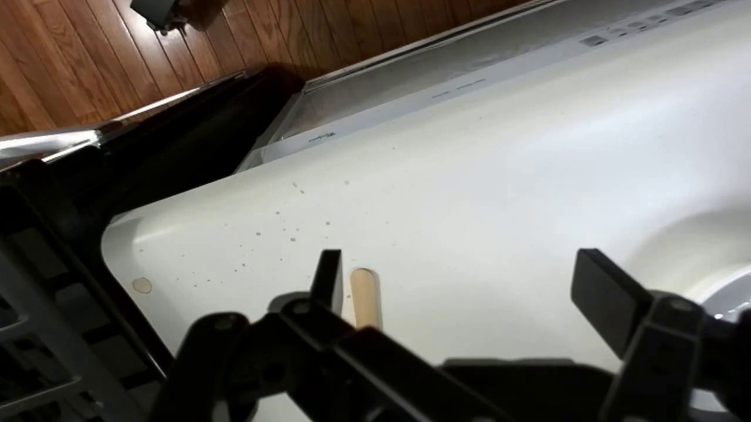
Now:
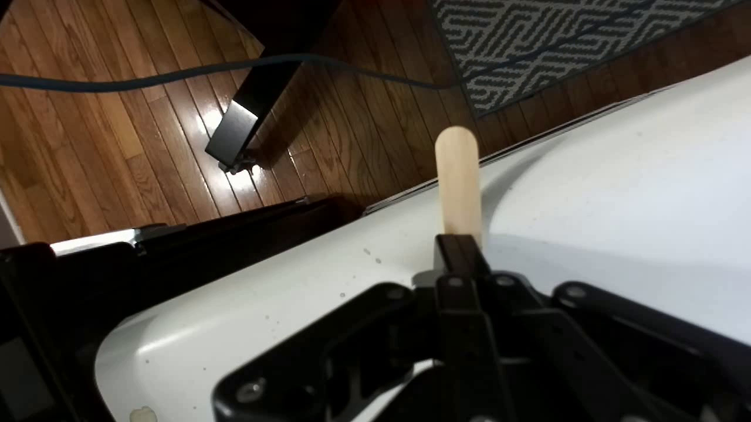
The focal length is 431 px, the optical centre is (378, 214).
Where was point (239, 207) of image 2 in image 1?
[173, 70]
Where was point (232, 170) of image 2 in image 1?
[162, 31]
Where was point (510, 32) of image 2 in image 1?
out of view
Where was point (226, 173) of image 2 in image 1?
[156, 32]
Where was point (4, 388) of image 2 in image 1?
[35, 265]
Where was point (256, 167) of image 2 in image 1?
[188, 28]
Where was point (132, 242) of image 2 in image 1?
[98, 145]
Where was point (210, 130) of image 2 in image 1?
out of view
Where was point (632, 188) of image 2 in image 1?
[468, 154]
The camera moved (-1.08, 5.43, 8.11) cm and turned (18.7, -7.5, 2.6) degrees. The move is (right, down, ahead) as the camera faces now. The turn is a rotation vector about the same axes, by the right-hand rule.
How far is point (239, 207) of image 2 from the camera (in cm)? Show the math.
In image 1: (173, 70)
Lens distortion: small
Without the rotation = (173, 70) rotated by (-18.7, 7.5, -2.6) degrees = (244, 226)
Disparity in y = 226 − 207 = 19 px
Pixels from centre = 226 − 214 = 12 px
Depth = (focal length × move down − pixels from centre × move ahead) ÷ disparity = (431 × 5.43 − 12 × 8.11) ÷ 19 = (2340.33 − 97.32) ÷ 19 = 2243.01 ÷ 19 = 118.1 cm
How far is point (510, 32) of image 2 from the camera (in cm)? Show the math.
In image 1: out of view, so can't triangulate
Estimated depth ≈ 106.2 cm
